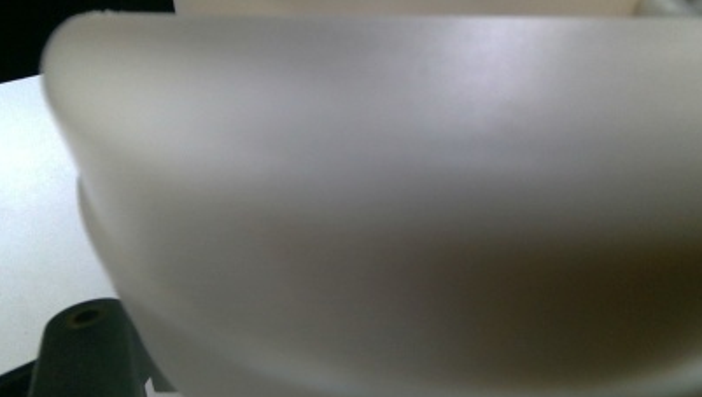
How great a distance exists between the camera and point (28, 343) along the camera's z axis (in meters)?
0.14

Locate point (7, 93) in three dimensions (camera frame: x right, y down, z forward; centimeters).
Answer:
(-28.2, -8.6, 31.4)

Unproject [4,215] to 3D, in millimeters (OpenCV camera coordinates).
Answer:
(-175, 9, 192)

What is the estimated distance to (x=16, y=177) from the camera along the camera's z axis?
0.717ft

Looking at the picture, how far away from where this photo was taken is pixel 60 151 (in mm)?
242

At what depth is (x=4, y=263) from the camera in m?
0.17

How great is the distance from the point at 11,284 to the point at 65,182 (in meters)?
0.07

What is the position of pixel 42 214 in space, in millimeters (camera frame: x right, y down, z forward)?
(-158, 8, 194)

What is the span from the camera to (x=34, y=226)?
0.610 ft

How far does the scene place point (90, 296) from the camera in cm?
15.3

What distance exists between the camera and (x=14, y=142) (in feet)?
0.82

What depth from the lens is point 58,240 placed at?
0.18 m

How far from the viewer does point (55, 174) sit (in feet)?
0.73
